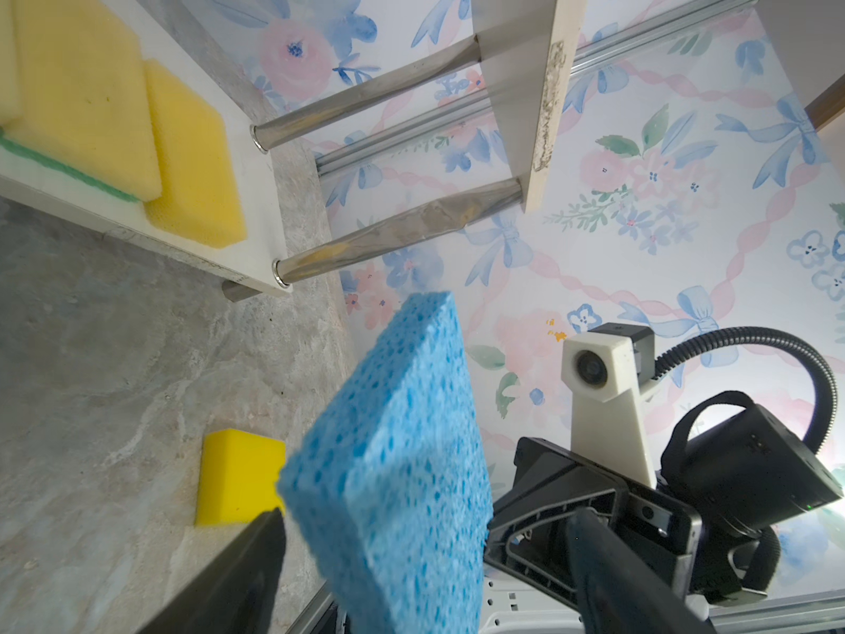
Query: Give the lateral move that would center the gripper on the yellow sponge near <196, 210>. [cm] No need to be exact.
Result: Close to 16 cm left.
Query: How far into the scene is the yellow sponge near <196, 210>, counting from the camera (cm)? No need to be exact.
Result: Depth: 25 cm.
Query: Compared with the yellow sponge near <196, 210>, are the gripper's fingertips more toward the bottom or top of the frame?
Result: The gripper's fingertips are nearer the bottom of the frame than the yellow sponge near <196, 210>.
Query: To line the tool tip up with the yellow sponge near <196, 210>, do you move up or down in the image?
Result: Looks like up.
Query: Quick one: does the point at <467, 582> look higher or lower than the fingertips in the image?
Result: In the image, the point at <467, 582> appears lower than the fingertips.
